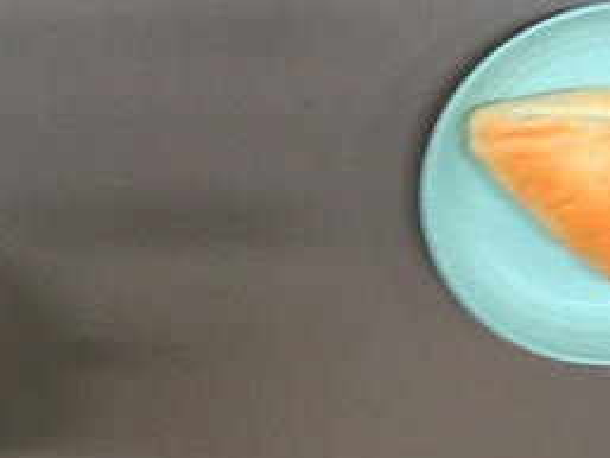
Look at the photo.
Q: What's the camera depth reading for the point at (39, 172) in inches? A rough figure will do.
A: About 21 in
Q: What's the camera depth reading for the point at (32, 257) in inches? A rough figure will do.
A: About 22 in
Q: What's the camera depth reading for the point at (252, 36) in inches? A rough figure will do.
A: About 20 in
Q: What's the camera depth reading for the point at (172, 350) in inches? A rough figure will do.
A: About 23 in
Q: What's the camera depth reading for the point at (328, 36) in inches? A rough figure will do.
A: About 19 in
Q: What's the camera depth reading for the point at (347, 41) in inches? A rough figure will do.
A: About 19 in
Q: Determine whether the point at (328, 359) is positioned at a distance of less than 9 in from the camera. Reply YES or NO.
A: NO
